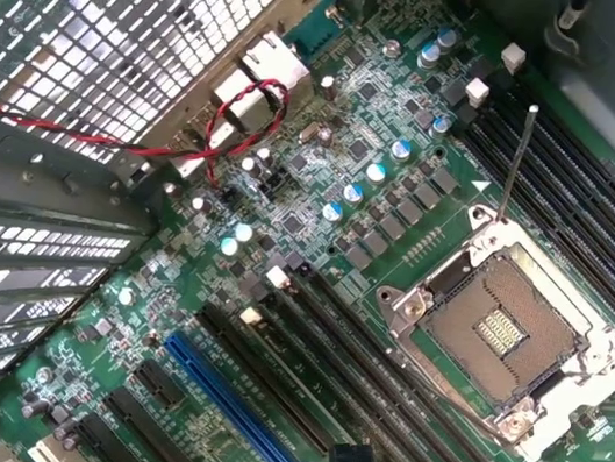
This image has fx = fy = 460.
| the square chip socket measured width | 0.088 m |
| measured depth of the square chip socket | 0.211 m |
